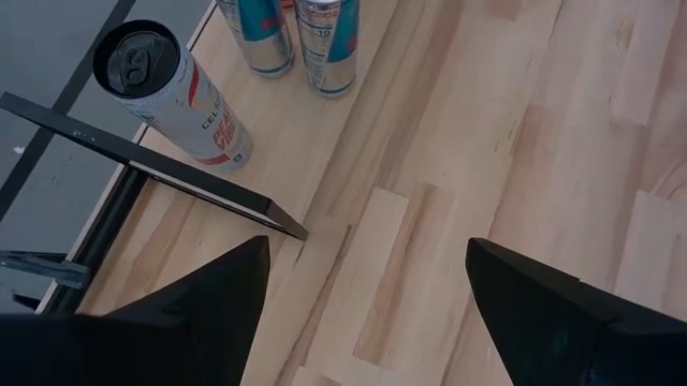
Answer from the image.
**Question:** Need the white can at [177, 90]'s length.
**Answer:** about 153 mm

**Question:** Does the white can at [177, 90] measure wider than 25 mm across?
**Answer:** yes

**Question:** Identify whichever of the blue cans at [329, 45] and the white can at [177, 90] lies farther from the camera.
**Answer:** the blue cans

